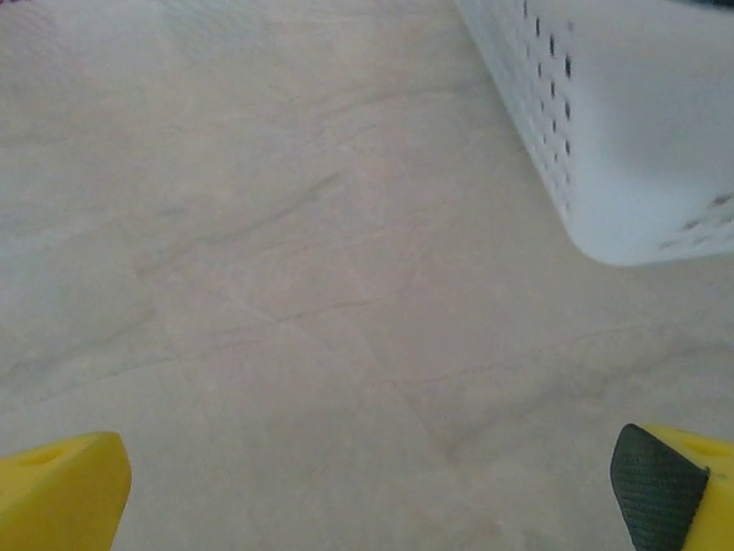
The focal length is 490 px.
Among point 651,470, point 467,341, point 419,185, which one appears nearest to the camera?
point 651,470

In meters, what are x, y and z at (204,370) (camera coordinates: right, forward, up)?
(-0.056, 0.168, -0.033)

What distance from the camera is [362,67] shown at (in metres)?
0.270

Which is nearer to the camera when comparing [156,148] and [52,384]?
[52,384]

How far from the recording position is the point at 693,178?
0.410ft

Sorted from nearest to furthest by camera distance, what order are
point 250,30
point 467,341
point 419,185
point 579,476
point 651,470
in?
1. point 651,470
2. point 579,476
3. point 467,341
4. point 419,185
5. point 250,30

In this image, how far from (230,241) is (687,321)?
0.170m

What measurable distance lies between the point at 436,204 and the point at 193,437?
0.126 meters

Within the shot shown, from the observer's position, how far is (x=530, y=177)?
0.208 metres

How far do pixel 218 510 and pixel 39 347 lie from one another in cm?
9.7

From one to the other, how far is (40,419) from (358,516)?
0.112 metres

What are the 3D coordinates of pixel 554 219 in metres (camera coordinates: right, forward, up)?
(0.074, 0.193, 0.022)

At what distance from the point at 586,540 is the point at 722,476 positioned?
72 millimetres

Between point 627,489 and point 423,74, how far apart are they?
227mm

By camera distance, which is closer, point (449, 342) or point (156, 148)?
point (449, 342)

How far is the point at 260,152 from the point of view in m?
0.235

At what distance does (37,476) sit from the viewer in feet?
0.236

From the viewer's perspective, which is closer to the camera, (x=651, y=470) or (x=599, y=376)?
(x=651, y=470)

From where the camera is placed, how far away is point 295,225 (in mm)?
204

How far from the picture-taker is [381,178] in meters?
0.216

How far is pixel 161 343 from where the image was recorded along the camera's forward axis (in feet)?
0.576

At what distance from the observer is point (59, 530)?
7.4 cm

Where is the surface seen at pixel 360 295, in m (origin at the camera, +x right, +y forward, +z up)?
(-0.003, 0.180, -0.007)
